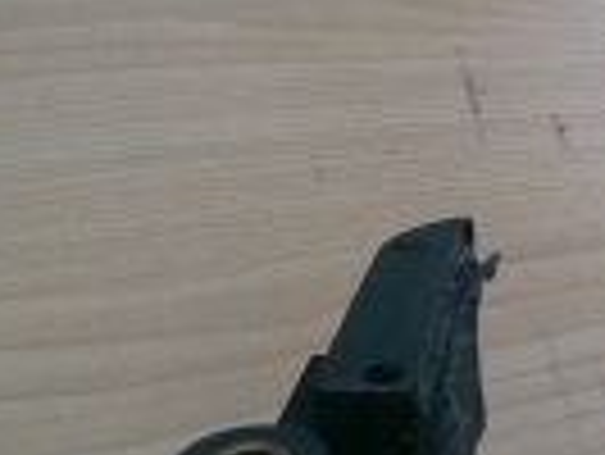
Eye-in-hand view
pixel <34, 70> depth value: 0.277 m
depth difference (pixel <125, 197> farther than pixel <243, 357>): 0.033 m
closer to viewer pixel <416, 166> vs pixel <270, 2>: Pixel <416, 166>
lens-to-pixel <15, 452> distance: 0.200 m
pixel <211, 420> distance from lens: 0.200 m
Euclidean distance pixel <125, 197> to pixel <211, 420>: 0.066 m
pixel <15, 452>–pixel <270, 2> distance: 0.149 m
